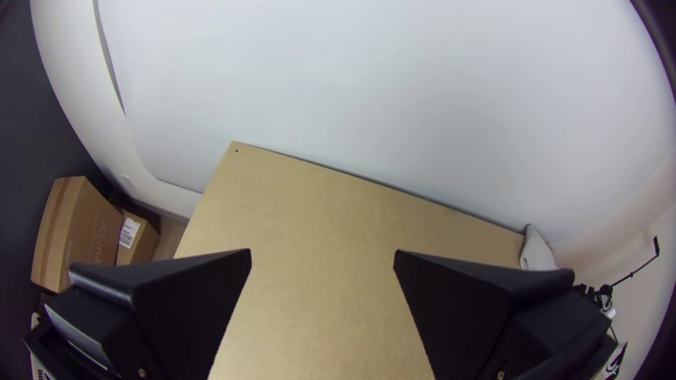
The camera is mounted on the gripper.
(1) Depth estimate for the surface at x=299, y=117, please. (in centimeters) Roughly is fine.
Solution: Somewhere near 49 centimeters.
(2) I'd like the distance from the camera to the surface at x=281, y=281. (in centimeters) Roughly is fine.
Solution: About 42 centimeters.
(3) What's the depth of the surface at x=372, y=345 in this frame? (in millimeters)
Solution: Roughly 387 millimeters from the viewpoint.
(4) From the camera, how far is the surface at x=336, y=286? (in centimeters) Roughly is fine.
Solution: The depth is 44 centimeters.
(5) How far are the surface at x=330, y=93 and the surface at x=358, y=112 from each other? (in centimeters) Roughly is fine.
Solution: Around 7 centimeters, point to point.
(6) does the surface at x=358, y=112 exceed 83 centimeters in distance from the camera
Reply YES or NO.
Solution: NO.
